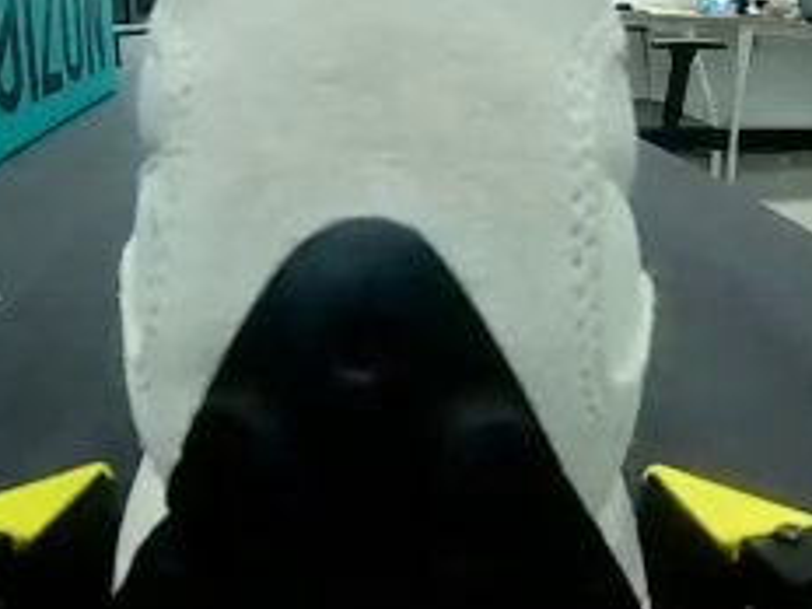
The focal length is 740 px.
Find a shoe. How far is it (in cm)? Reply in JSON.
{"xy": [386, 68], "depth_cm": 7.6}
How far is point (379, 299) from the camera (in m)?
0.069
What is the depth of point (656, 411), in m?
0.163
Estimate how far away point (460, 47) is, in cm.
7.6
